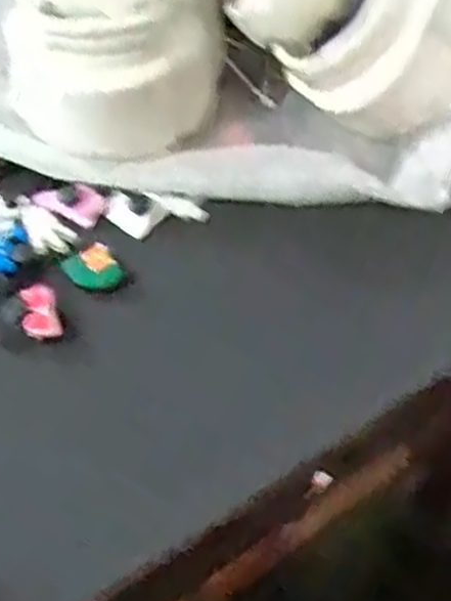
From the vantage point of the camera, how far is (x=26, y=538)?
420 mm

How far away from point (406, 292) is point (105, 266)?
22.0 cm

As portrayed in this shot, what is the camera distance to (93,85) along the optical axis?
41.3 centimetres

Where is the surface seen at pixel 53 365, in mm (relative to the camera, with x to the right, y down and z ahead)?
(-82, 32, 402)

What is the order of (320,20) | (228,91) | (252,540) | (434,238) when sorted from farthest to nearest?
(434,238), (228,91), (320,20), (252,540)

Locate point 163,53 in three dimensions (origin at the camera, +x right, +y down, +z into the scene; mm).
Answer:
(-29, -118, 409)

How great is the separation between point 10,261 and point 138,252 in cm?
6.0

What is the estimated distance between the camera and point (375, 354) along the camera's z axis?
1.768 ft

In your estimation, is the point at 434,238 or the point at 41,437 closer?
the point at 41,437

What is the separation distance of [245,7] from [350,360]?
0.745 feet

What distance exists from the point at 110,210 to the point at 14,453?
0.130 metres

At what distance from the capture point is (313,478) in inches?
13.65

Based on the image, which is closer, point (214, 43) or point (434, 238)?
point (214, 43)

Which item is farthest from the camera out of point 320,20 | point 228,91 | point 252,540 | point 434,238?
point 434,238

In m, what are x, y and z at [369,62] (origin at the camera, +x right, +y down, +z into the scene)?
(0.070, -0.114, 0.400)

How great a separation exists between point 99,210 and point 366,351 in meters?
0.204

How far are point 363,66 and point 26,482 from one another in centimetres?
26.4

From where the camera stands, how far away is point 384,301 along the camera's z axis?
520mm

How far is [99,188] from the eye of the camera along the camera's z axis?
1.426 ft

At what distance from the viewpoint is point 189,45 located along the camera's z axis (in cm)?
41.6

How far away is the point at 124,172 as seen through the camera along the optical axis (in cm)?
43.5

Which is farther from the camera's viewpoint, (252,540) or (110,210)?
(110,210)

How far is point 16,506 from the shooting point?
16.30 inches
